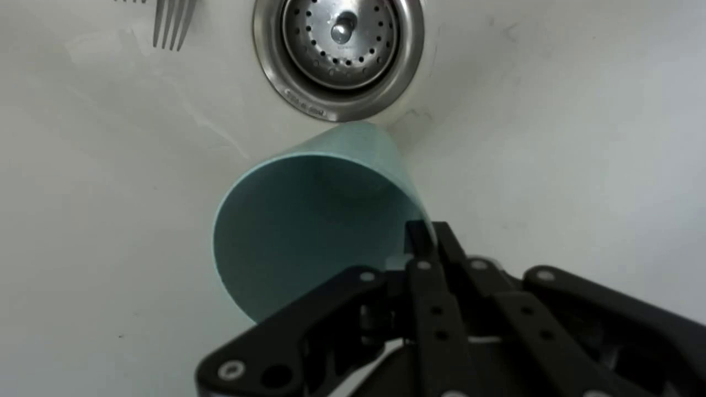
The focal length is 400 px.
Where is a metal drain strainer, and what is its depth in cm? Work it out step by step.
Pixel: (339, 32)
Edges: (285, 44), (397, 44)
Apparent size = 397 - 285 = 112 px
Actual size: about 8.0 cm
Distance from the camera = focal length * actual size / apparent size = 400 * 8.0 / 112 = 28.6 cm
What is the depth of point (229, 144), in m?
0.315
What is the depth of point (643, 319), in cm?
9.9
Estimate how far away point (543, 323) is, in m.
0.092
